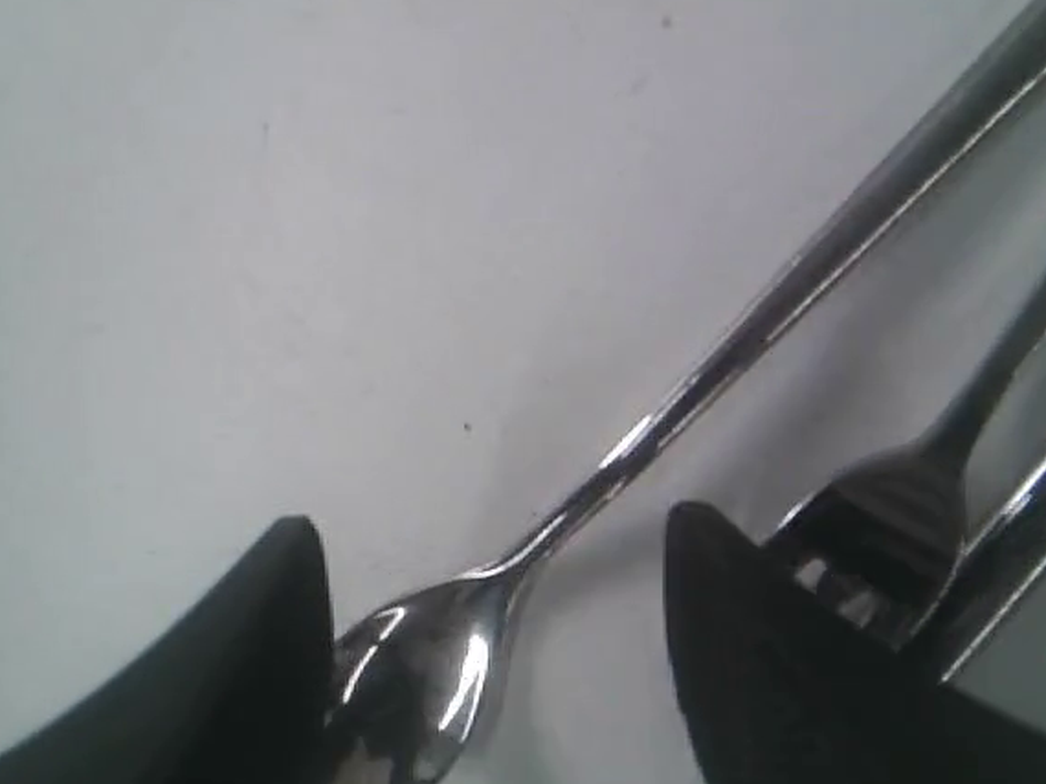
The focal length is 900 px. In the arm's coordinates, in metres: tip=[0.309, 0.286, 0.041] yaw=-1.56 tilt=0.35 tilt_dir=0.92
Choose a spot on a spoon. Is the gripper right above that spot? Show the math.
Spoon: pixel (424, 661)
Going straight down, the gripper lands at: (530, 547)
Offset right in the image ≈ -0.014 m
Offset up in the image ≈ -0.017 m
Image right, in the arm's axes = (cos(yaw), sin(yaw)) = (cos(-1.56), sin(-1.56)) = (0.011, -1.000)
Image up, in the arm's axes = (-sin(yaw), cos(yaw)) = (1.000, 0.011)
Move = offset right × image right + offset up × image up = -0.014 × (0.011, -1.000) + (-0.017) × (1.000, 0.011) = (-0.017, 0.014) m
New position = tip + move = (0.309, 0.286) + (-0.017, 0.014) = (0.292, 0.300) m
Length of the move = √((-0.017)² + 0.014²) = 0.022 m
Lined up (within 0.02 m)? 0.022 ≥ 0.02, so no
